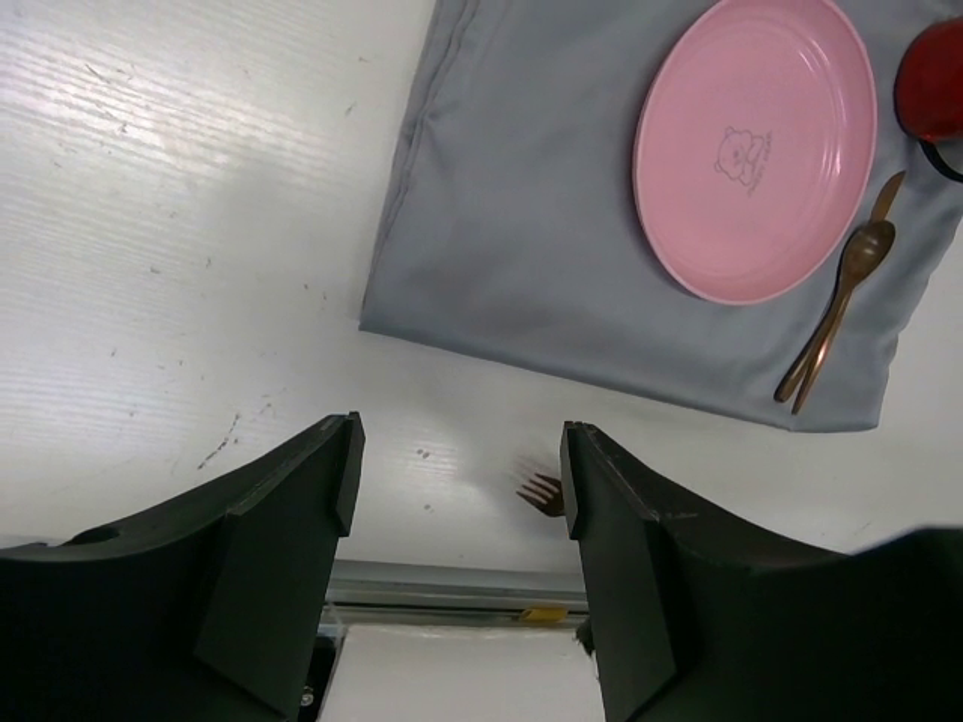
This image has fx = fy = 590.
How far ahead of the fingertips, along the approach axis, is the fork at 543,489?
About 12.4 cm along the axis.
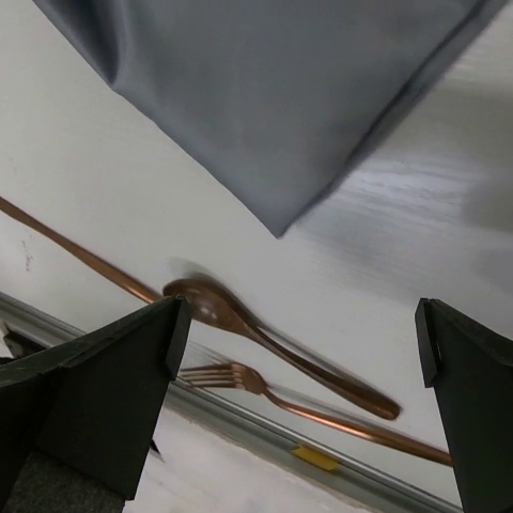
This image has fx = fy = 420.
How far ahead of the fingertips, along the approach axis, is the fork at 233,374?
About 4.6 cm along the axis.
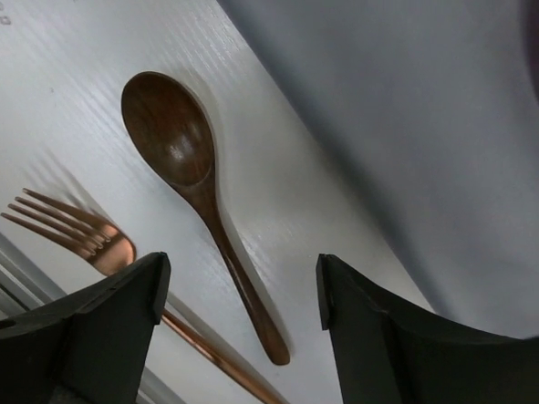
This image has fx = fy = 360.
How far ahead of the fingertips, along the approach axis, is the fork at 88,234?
About 2.5 cm along the axis.
